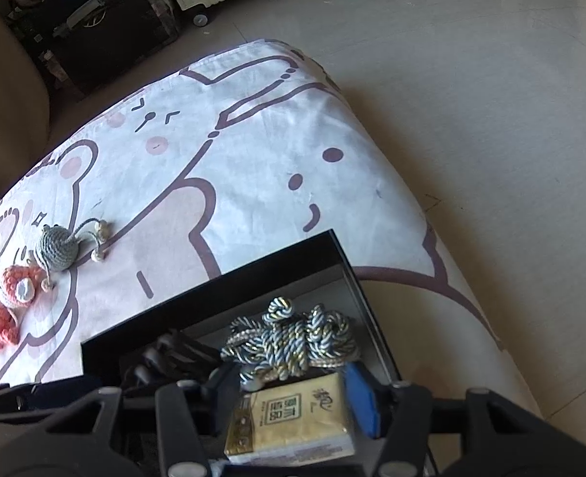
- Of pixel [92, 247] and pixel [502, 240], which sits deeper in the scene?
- pixel [502, 240]
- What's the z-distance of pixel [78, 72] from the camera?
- approximately 907mm
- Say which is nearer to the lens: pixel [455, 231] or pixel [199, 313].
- pixel [199, 313]
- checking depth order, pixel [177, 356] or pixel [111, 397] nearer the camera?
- pixel [111, 397]
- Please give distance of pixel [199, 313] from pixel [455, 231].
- approximately 349mm
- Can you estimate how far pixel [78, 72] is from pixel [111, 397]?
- approximately 1194mm
